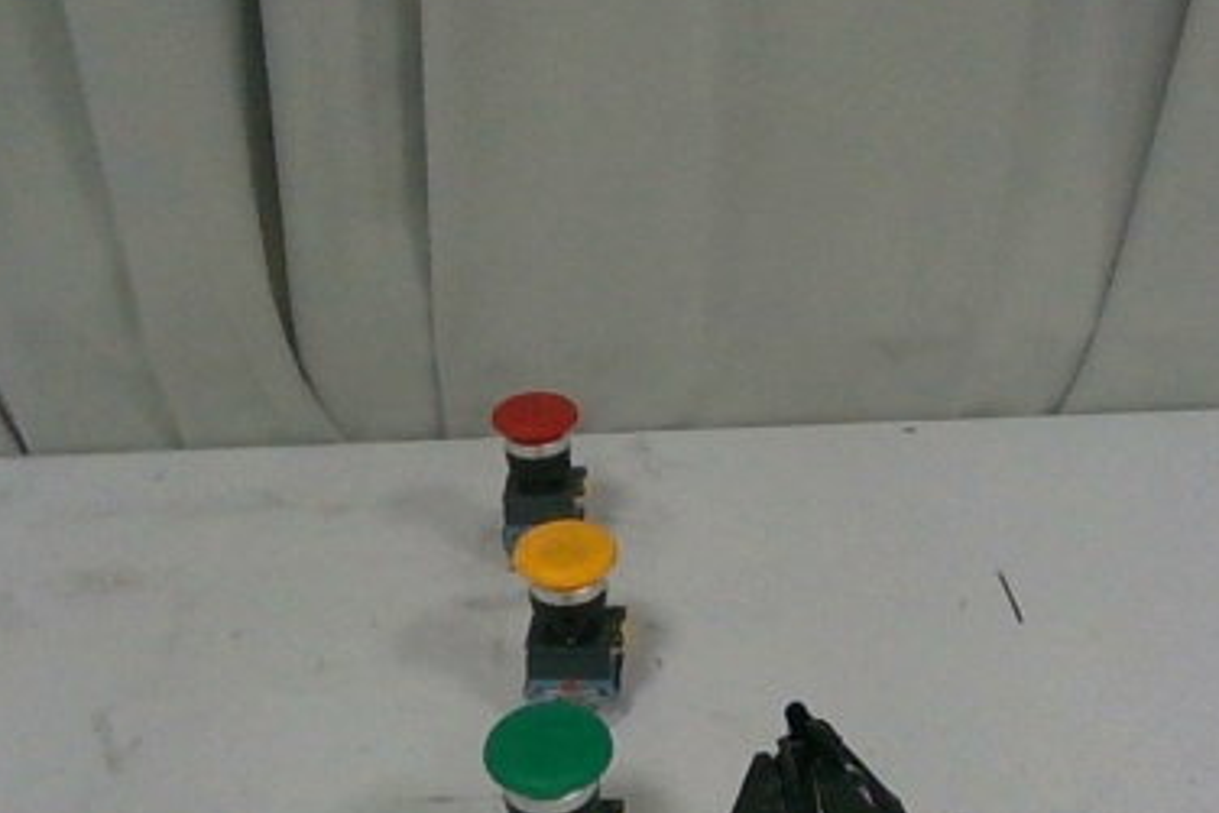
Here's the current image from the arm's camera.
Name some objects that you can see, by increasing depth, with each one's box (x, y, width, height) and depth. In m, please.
- green push button: [483, 700, 130, 103]; 0.378 m
- yellow push button: [512, 518, 104, 75]; 0.469 m
- red push button: [493, 392, 87, 55]; 0.561 m

